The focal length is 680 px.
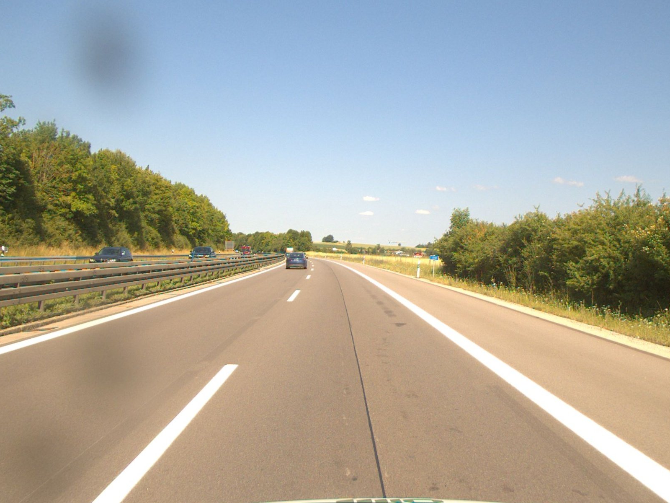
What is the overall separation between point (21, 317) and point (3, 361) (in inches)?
191

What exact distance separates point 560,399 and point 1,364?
7.13 meters

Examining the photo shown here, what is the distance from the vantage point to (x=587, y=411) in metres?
6.63

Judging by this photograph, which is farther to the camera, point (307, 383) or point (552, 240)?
point (552, 240)

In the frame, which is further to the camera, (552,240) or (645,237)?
(552,240)

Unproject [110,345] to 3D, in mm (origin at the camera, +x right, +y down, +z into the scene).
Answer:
(-3591, 1434, 10934)

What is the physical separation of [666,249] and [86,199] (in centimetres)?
6060

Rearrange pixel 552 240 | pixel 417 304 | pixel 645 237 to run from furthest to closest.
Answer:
pixel 552 240, pixel 417 304, pixel 645 237

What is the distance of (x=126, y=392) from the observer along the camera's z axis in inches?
292

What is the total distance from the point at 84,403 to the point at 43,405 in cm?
40

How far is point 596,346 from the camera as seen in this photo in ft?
37.4

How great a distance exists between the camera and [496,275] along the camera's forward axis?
110 feet

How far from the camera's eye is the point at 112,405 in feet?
22.0

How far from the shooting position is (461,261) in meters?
40.6

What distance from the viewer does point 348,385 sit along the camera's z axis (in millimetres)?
7829

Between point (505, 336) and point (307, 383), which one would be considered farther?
point (505, 336)

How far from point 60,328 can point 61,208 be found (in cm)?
5706

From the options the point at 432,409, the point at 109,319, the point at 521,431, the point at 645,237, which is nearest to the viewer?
the point at 521,431

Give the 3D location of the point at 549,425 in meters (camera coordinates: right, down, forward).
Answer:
(1.92, 1.48, 5.99)

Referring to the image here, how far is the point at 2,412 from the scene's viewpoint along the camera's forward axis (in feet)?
21.2

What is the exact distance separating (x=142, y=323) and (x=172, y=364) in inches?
216

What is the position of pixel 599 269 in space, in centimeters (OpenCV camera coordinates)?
(782, 52, 1973)

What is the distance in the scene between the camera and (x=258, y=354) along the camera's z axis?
10038 mm
